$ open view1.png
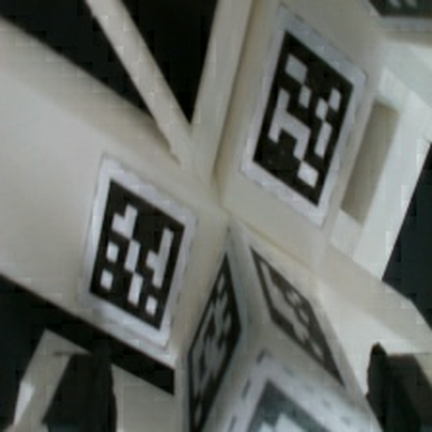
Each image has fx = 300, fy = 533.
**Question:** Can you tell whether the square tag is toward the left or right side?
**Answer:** Right.

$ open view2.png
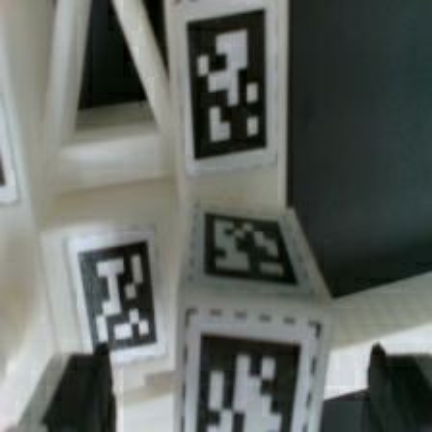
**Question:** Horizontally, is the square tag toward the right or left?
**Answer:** Left.

